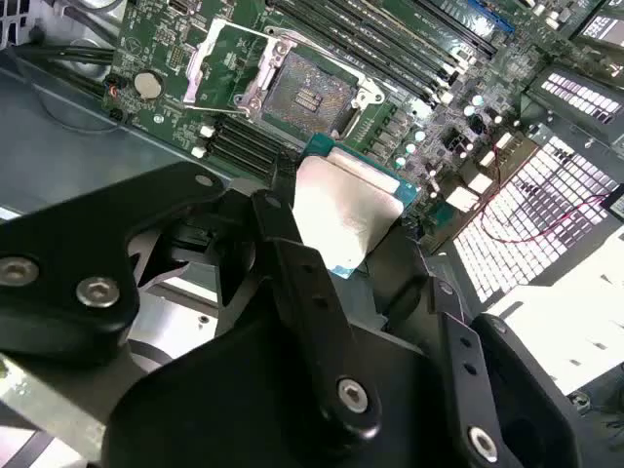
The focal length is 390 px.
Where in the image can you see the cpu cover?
(216, 58)

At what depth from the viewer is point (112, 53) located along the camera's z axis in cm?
29.7

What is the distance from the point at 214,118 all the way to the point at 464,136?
0.200 metres

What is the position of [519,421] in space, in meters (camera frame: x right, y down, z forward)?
(0.049, 0.045, 0.091)

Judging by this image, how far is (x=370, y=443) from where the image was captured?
0.204 feet

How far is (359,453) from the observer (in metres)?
0.060

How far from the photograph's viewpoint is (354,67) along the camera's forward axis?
0.941 feet

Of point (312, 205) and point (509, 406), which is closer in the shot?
point (509, 406)

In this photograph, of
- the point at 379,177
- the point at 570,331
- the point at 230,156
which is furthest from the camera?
the point at 570,331

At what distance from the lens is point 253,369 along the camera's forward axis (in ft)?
0.219

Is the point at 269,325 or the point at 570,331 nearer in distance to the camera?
the point at 269,325

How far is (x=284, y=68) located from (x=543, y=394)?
26.3cm

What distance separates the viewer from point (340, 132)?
1.035 feet

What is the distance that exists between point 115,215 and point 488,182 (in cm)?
30.1

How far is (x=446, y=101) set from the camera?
0.284 meters

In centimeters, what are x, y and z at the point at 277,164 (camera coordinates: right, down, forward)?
(-1.1, -2.3, 13.4)

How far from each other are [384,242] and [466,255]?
0.609 feet

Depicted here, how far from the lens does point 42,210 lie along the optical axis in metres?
0.070
